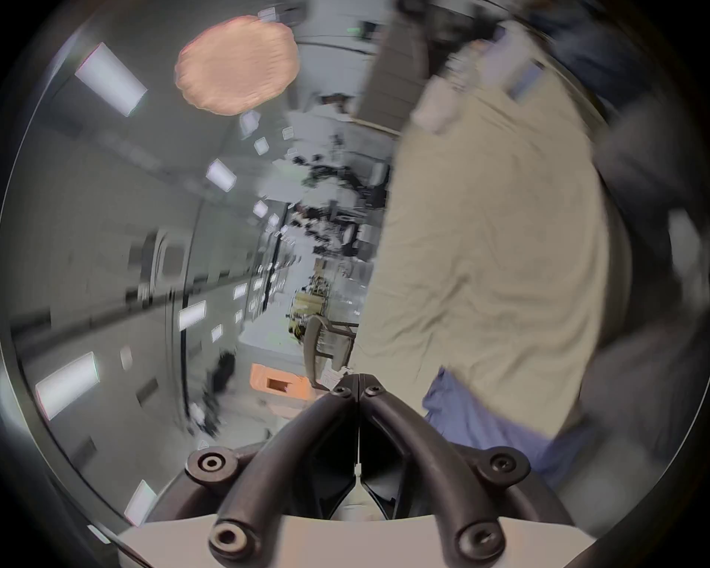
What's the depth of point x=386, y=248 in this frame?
Somewhere near 43.4 inches.

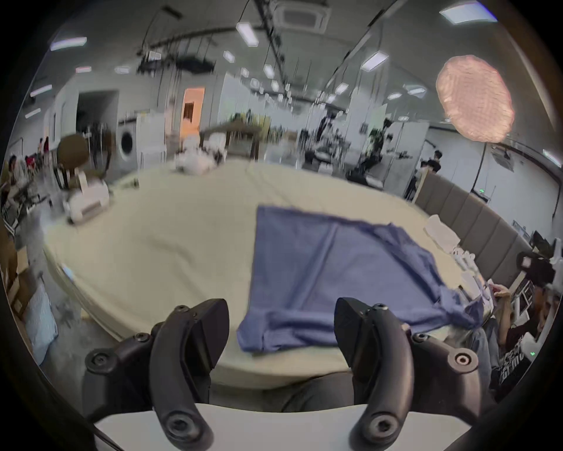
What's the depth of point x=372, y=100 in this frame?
Somewhere near 169.8 inches.

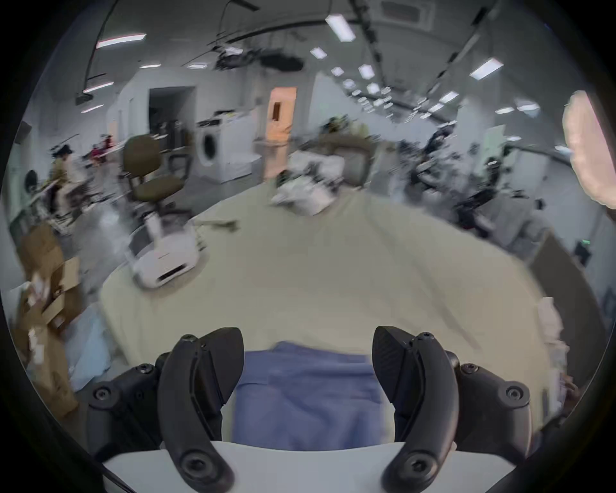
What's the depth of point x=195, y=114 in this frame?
Somewhere near 171.0 inches.

